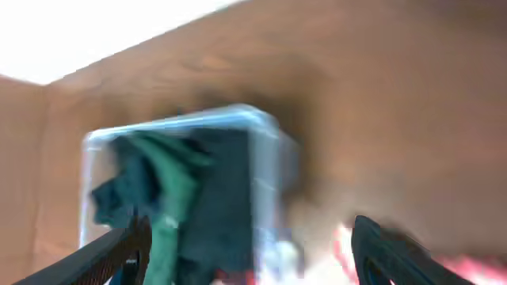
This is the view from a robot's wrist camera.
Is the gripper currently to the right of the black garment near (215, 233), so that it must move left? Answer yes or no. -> yes
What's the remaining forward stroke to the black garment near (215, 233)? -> 18.6 centimetres
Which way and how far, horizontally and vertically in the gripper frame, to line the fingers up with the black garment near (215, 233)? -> left 4.8 centimetres and down 18.0 centimetres
